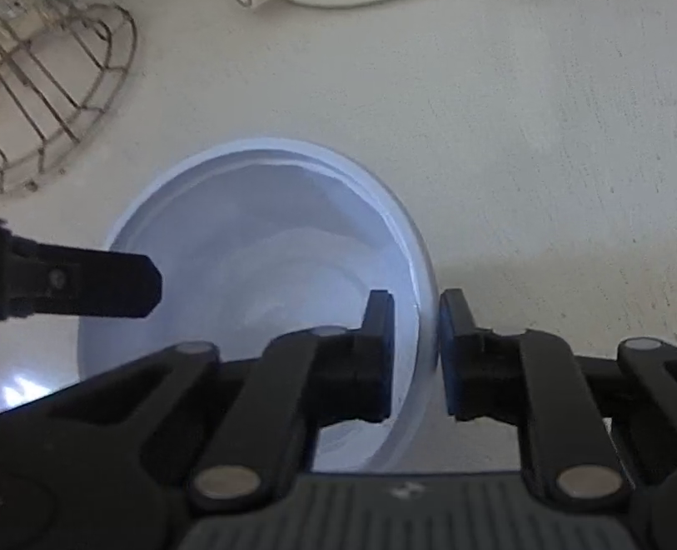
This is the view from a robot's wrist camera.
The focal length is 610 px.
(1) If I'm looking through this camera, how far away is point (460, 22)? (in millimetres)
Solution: 290
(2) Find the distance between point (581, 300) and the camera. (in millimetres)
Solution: 213
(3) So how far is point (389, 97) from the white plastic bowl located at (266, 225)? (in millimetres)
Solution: 132
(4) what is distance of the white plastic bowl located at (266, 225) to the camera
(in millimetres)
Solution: 180
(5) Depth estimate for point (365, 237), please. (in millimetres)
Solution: 169
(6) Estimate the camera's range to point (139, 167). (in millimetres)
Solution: 315
